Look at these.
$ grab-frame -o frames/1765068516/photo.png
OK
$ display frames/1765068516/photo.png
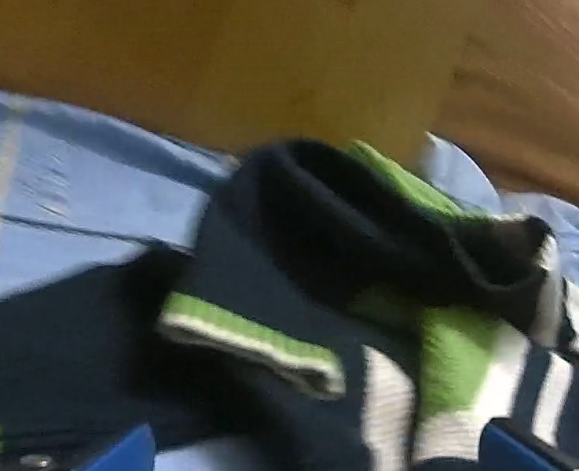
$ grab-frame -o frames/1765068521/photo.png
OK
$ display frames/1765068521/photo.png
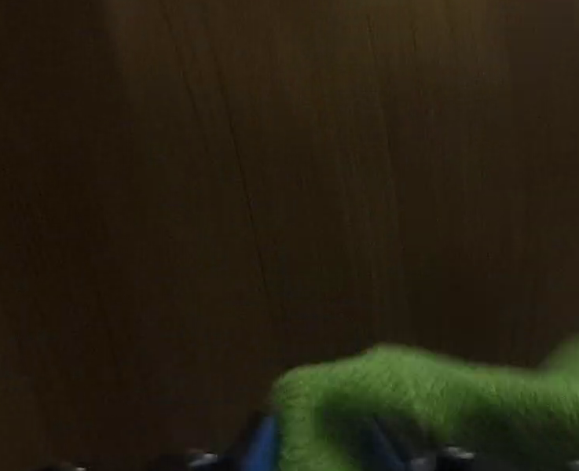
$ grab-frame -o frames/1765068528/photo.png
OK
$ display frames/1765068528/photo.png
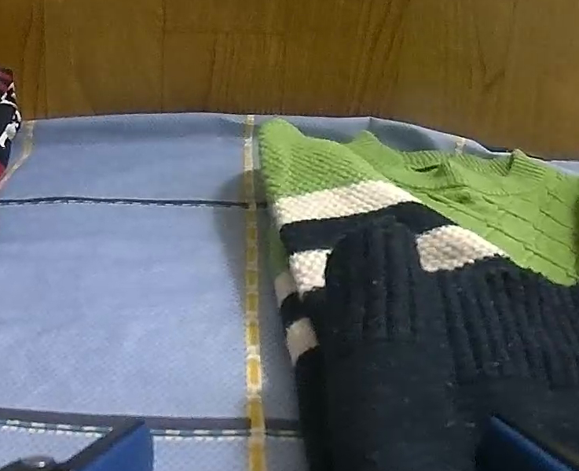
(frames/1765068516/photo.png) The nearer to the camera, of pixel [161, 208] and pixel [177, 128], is pixel [161, 208].
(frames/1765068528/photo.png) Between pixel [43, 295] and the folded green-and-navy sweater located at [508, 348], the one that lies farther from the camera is pixel [43, 295].
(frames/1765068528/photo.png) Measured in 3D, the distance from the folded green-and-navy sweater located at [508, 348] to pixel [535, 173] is 240 mm.
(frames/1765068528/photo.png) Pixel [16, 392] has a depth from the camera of 175 mm.
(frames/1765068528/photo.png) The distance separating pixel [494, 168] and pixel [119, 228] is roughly 249 mm.
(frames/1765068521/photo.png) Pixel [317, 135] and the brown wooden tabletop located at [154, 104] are 93 mm apart.
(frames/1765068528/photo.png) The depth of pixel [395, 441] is 121 mm.
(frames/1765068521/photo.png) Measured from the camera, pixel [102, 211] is 331 mm away.
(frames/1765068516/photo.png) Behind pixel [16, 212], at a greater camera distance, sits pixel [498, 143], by 263 mm.
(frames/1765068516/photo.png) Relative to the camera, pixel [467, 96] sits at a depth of 461 mm.
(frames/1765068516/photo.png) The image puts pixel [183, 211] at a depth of 306 mm.
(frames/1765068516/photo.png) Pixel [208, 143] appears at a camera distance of 412 mm.
